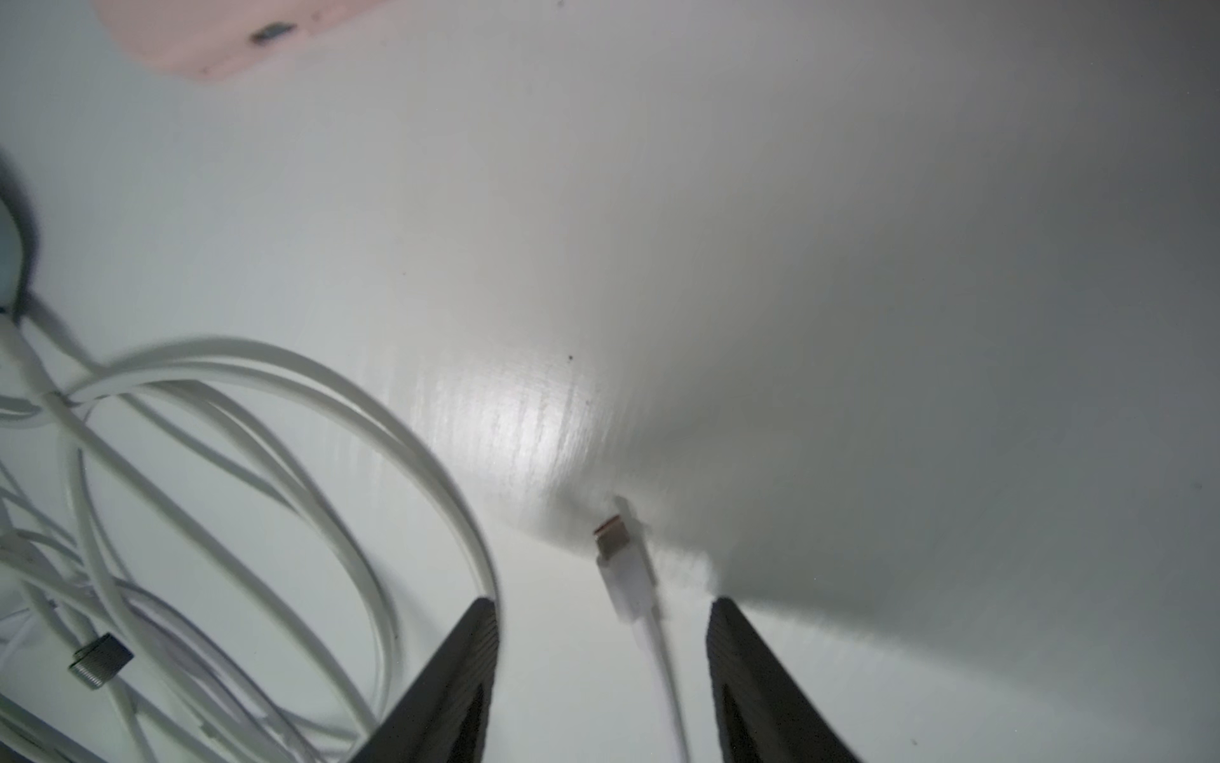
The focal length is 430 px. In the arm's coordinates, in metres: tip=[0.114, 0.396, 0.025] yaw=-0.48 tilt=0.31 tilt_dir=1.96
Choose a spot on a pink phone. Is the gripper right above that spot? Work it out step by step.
Pink phone: at (192, 38)
Spot straight below the gripper: (610, 595)
Offset right in the picture ≈ -0.086 m
Offset up in the picture ≈ 0.112 m
Picture right, in the arm's axes = (cos(yaw), sin(yaw)) = (cos(-0.48), sin(-0.48)) = (0.887, -0.462)
Picture up, in the arm's axes = (-sin(yaw), cos(yaw)) = (0.462, 0.887)
Move = offset right · picture right + offset up · picture up = -0.086 · (0.887, -0.462) + 0.112 · (0.462, 0.887) = (-0.025, 0.139) m
Target = tip + move = (0.114, 0.396) + (-0.025, 0.139) = (0.089, 0.535) m
Length of the move = √((-0.025)² + 0.139²) = 0.141 m
Lined up (within 0.02 m)? 0.141 ≥ 0.02, so no
